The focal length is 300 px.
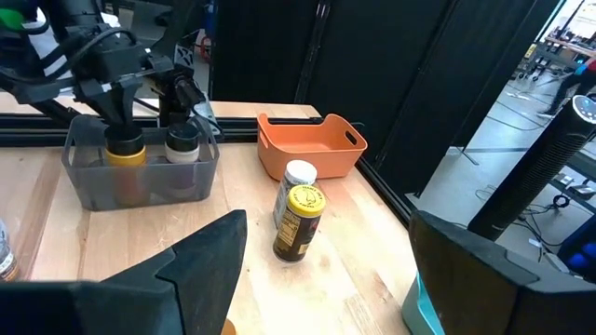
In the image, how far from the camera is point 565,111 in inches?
45.47

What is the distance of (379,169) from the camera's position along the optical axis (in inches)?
70.53

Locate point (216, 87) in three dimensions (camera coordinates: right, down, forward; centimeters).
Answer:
(-41.0, -40.2, 147.3)

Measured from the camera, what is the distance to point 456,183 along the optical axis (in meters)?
2.45

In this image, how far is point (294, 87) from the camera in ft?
4.49

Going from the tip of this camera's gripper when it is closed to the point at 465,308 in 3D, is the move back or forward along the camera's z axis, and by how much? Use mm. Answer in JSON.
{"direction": "back", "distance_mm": 34}

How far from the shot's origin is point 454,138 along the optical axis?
74.05 inches

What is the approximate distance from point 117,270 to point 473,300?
398mm

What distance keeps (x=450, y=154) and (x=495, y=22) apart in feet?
5.24

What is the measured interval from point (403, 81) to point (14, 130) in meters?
1.41

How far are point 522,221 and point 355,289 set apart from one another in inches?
95.00

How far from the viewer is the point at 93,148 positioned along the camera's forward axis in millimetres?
468

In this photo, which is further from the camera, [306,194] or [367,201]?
[367,201]

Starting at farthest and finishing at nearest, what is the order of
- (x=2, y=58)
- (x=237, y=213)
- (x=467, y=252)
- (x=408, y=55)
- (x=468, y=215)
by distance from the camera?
(x=468, y=215) > (x=408, y=55) > (x=2, y=58) > (x=237, y=213) > (x=467, y=252)

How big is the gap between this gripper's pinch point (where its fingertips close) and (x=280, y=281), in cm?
32.1

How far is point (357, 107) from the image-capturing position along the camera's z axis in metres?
1.47

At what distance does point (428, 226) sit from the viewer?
0.298ft

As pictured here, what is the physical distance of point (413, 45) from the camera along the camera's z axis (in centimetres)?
134.2

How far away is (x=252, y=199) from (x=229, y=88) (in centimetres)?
107.1

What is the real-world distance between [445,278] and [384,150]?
65.66 inches

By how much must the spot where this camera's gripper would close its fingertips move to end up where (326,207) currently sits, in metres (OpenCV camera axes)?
(0.036, 0.051, 0.430)

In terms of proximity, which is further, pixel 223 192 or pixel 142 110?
pixel 142 110

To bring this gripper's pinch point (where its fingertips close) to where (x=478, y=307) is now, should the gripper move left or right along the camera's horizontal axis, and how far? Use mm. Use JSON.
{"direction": "right", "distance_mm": 32}

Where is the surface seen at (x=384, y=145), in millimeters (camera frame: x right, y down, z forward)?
(467, -131, 1676)

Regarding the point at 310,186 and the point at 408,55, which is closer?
the point at 310,186

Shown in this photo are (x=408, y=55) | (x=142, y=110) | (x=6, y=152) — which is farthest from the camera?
(x=408, y=55)

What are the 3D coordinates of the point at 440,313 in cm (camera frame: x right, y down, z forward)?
(4.1, 4.2, 8.7)
